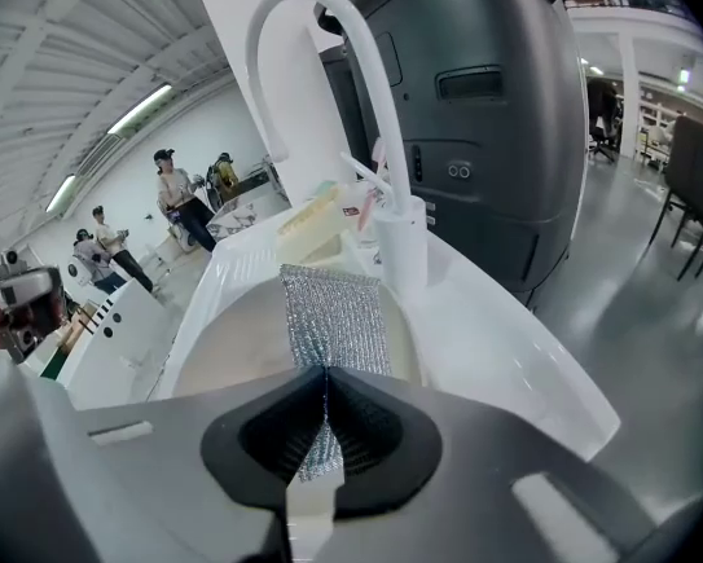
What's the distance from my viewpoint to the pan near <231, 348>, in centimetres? 24.7
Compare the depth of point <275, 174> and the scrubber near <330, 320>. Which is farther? point <275, 174>
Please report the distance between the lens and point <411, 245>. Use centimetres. 19.2
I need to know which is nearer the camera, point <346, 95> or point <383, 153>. point <383, 153>
